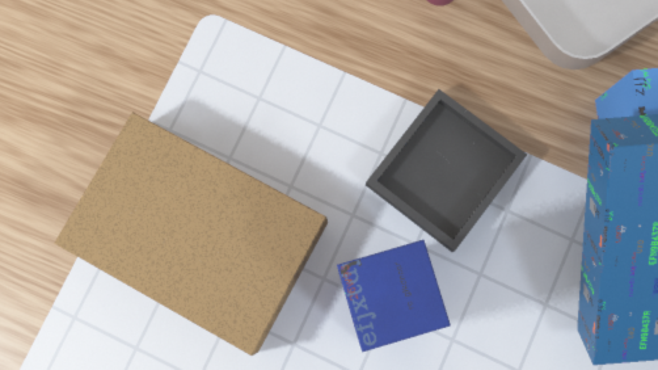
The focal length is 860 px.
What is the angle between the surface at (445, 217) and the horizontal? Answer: ~0°
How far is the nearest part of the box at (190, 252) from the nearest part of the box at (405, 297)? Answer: ~2.1 cm
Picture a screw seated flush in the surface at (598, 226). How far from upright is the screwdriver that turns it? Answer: ~89°
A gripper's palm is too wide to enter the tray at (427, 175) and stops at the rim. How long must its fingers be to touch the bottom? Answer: ~1.1 cm
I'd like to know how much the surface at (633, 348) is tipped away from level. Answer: ~38°
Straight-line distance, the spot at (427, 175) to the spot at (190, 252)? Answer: ~15.9 cm
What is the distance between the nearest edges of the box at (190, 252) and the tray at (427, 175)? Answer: ~3.4 cm
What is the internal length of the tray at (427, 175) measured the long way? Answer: ~6.8 cm
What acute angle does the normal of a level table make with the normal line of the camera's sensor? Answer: ~8°
